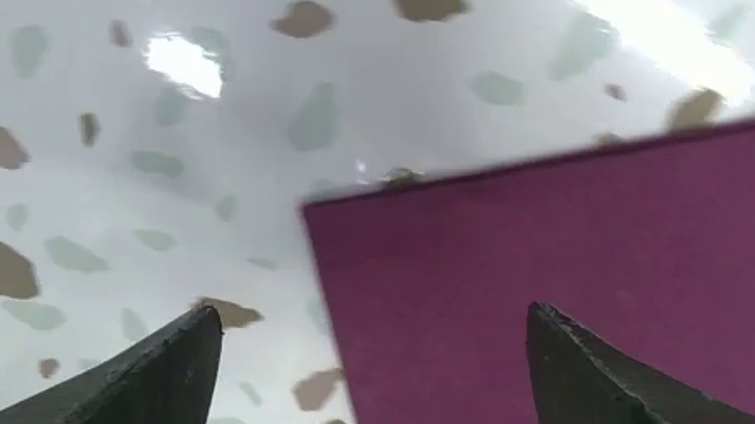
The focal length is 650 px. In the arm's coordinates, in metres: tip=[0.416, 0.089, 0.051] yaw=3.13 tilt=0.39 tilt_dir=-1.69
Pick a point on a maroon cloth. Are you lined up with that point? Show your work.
Maroon cloth: pixel (750, 259)
Going straight down, the gripper lands at: (373, 235)
Offset right in the image ~ 0.114 m
Offset up in the image ~ -0.011 m
Image right, in the arm's axes = (cos(yaw), sin(yaw)) = (cos(3.13), sin(3.13)) = (-1.000, 0.012)
Image up, in the arm's axes = (-sin(yaw), cos(yaw)) = (-0.012, -1.000)
Move = offset right * image right + offset up * image up = 0.114 * (-1.000, 0.012) + (-0.011) * (-0.012, -1.000) = (-0.114, 0.012) m
Goal = tip + move = (0.416, 0.089) + (-0.114, 0.012) = (0.302, 0.101) m
Distance to move = sqrt((-0.114)**2 + 0.012**2) = 0.115 m
Lined up (within 0.02 m)? 0.115 >= 0.02, so no
